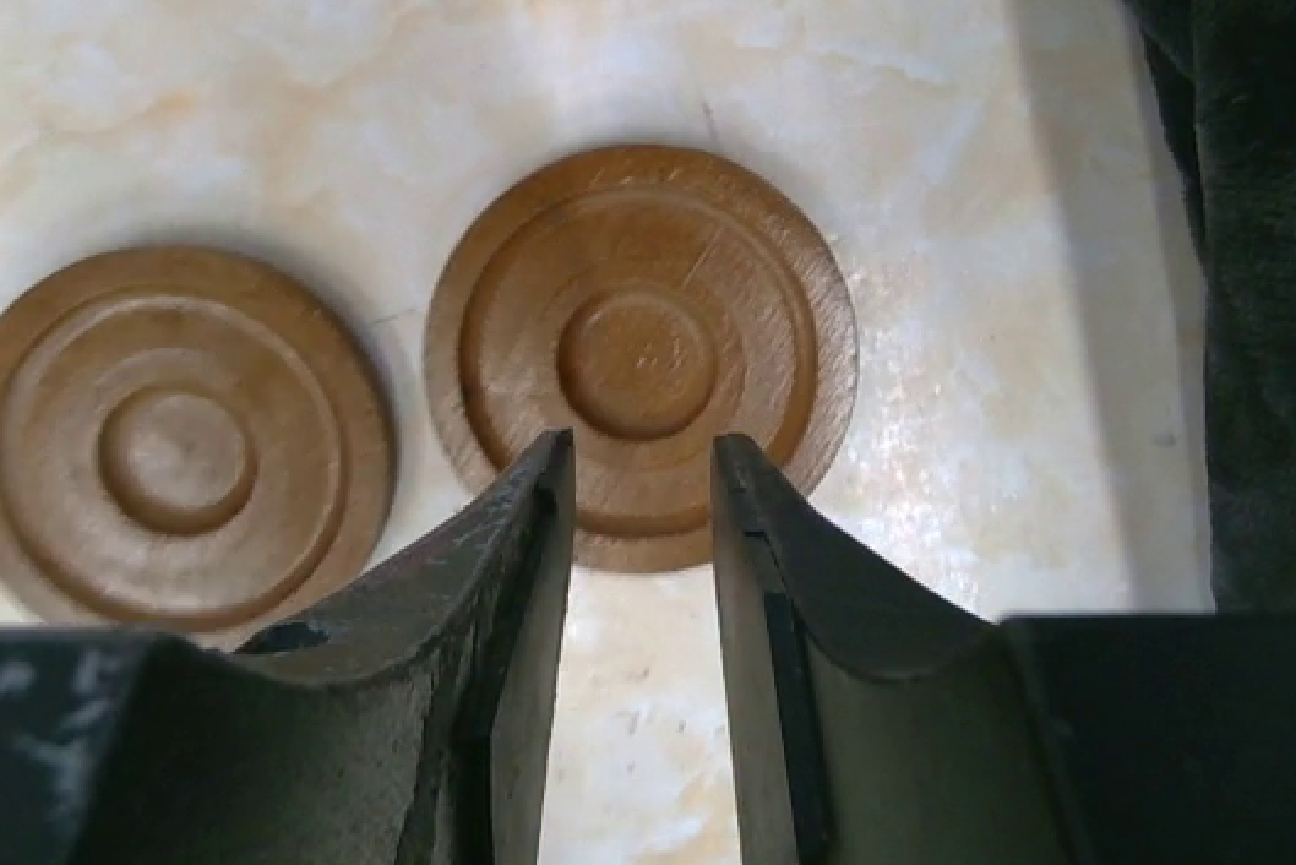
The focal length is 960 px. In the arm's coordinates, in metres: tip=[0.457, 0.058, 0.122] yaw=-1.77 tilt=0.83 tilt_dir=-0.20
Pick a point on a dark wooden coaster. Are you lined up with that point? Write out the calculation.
Dark wooden coaster: pixel (643, 297)
Where the gripper would land, going straight down: (647, 379)
Offset right in the picture: about -0.001 m
Offset up in the picture: about 0.020 m
Picture right, in the arm's axes = (cos(yaw), sin(yaw)) = (cos(-1.77), sin(-1.77)) = (-0.198, -0.980)
Picture up, in the arm's axes = (-sin(yaw), cos(yaw)) = (0.980, -0.198)
Move = offset right * picture right + offset up * picture up = -0.001 * (-0.198, -0.980) + 0.020 * (0.980, -0.198) = (0.020, -0.003) m
Goal = tip + move = (0.457, 0.058) + (0.020, -0.003) = (0.477, 0.055) m
Distance to move = sqrt(0.020^2 + (-0.003)^2) = 0.02022 m
Lined up (within 0.02 m)? 0.02022 >= 0.02, so no
